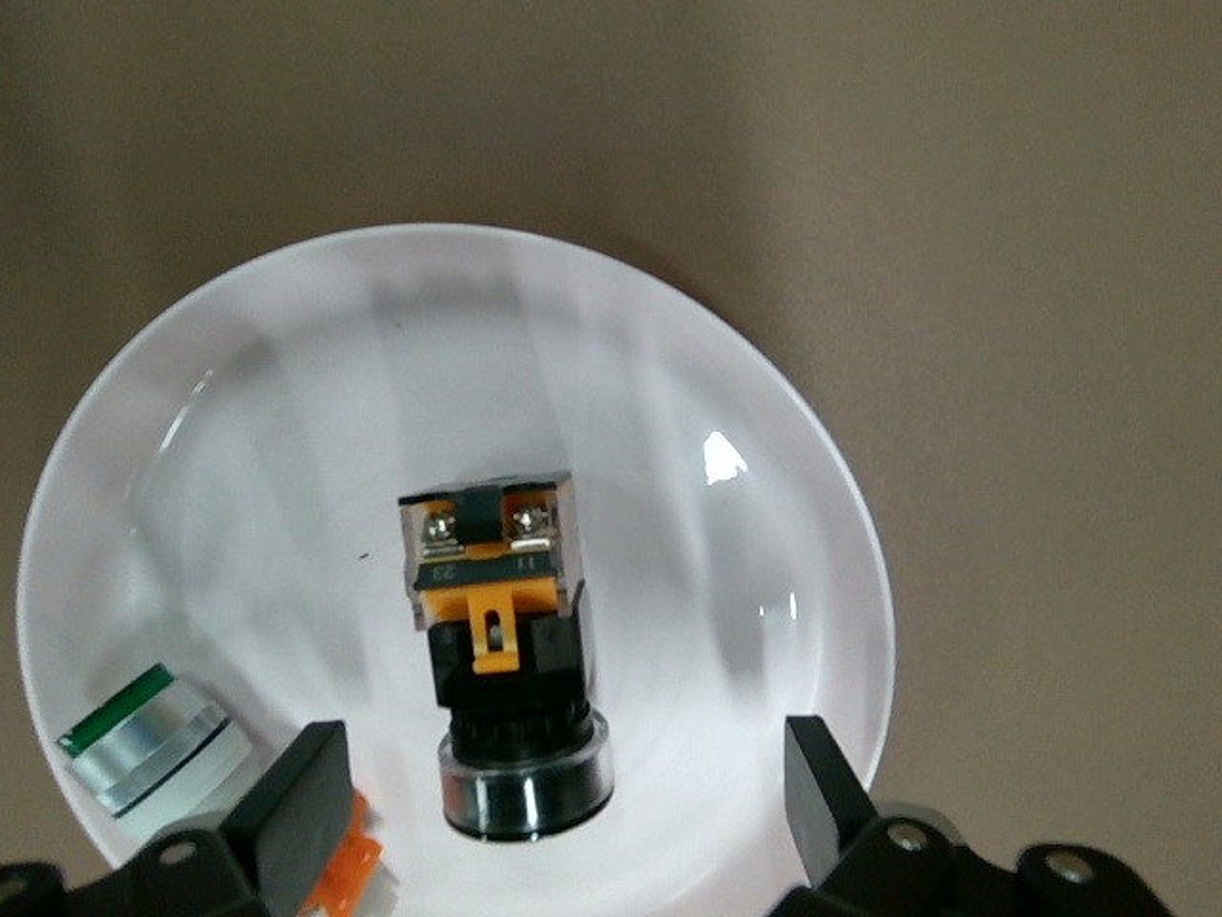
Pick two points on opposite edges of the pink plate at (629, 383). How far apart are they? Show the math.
Real span ≈ 17.8 cm
Edges: (20, 571), (886, 571)
Span in the image = 886 − 20 = 866 px
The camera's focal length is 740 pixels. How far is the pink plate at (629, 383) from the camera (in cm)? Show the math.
Distance from the camera = focal length × real span / span in the image = 740 × 17.8 / 866 = 15.2 cm
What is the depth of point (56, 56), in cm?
14.9
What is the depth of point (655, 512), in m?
0.165
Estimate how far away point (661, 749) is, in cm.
17.7
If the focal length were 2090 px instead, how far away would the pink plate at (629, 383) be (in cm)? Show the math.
Distance from the camera = focal length × real span / span in the image = 2090 × 17.8 / 866 = 43.0 cm
